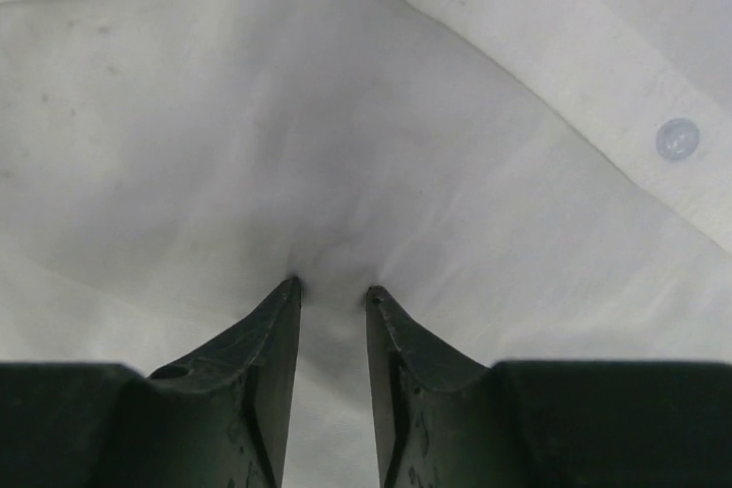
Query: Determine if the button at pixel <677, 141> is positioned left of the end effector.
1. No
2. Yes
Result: 1.
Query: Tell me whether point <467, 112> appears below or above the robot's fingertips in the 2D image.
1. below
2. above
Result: 2.
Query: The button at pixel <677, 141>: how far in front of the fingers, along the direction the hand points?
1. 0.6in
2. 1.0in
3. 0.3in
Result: 2.
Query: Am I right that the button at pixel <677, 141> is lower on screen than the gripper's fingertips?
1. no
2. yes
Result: 1.
